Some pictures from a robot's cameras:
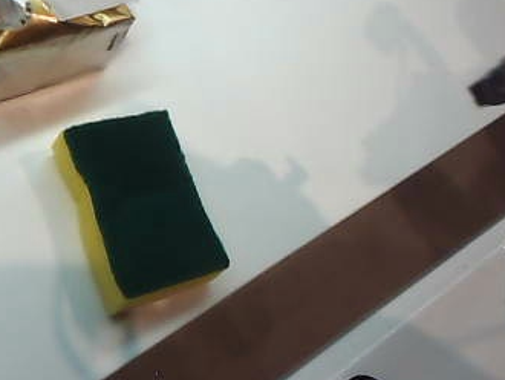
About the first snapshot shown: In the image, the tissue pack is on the left.
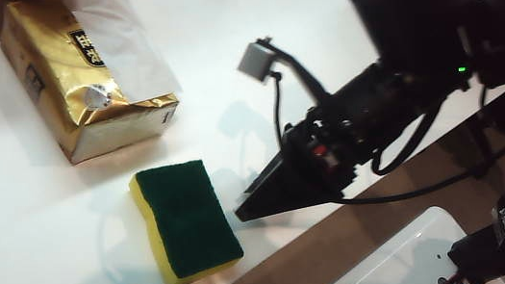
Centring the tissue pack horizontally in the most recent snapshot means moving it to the right.
